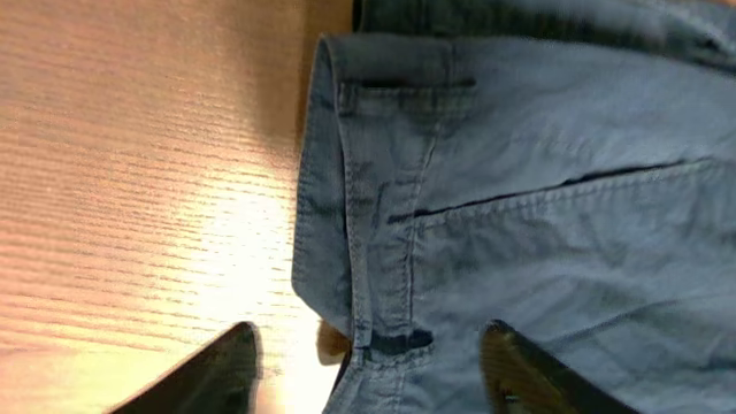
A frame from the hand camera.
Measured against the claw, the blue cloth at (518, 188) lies right.
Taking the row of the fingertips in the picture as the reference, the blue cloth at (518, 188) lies above it.
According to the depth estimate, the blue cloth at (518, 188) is 0.189 metres from the camera.
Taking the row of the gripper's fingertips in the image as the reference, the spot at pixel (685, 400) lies below it.
